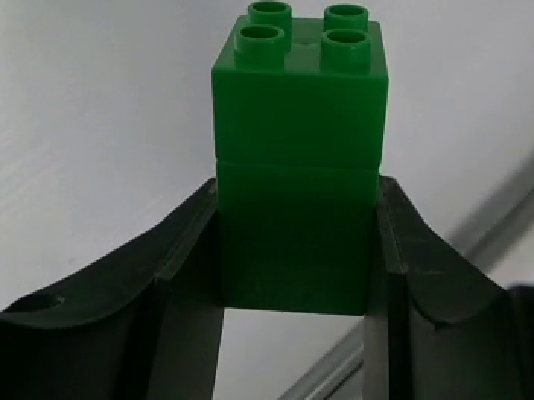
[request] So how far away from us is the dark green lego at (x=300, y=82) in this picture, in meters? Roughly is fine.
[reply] about 0.11 m
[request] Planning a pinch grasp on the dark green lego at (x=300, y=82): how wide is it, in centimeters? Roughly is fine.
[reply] about 3 cm
